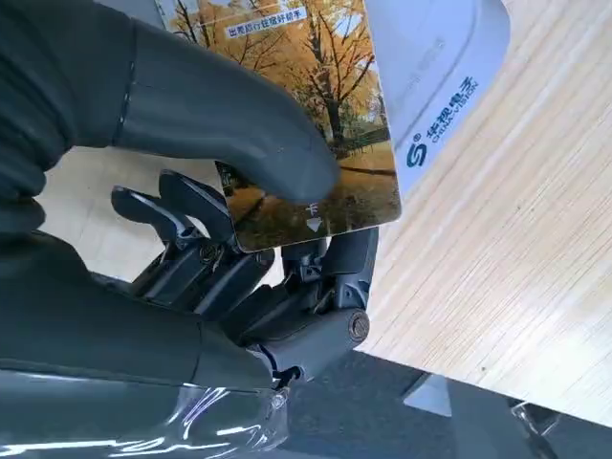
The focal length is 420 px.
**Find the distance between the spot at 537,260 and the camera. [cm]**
22.4 centimetres.

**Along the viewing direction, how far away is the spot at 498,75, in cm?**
16.0 centimetres.

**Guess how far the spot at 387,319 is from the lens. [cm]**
22.8 centimetres.

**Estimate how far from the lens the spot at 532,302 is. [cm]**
24.4 centimetres.

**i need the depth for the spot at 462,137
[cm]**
17.2 centimetres.

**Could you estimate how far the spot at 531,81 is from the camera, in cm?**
16.4 centimetres.

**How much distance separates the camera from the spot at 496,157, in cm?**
18.1 centimetres.

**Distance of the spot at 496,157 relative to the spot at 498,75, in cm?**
3.7 centimetres.

